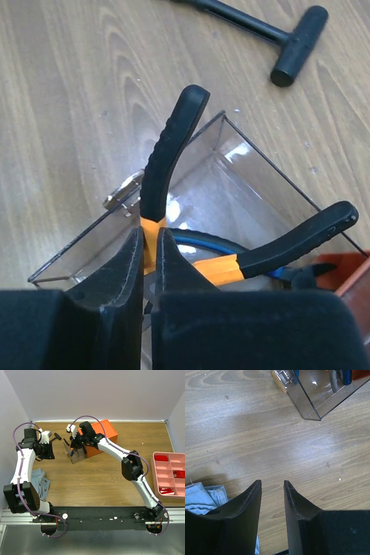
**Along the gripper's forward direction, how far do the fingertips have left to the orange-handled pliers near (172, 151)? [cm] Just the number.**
1.2

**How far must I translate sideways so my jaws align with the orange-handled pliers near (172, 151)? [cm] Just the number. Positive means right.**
0.9

